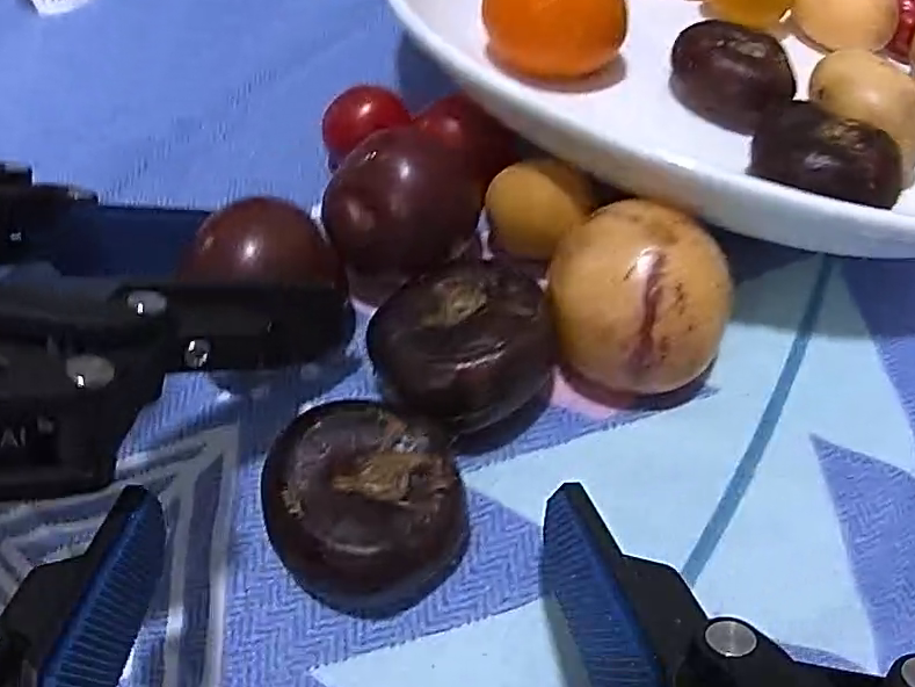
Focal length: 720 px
check: width of the dark chestnut-like fruit < 1.9 cm? Answer: No.
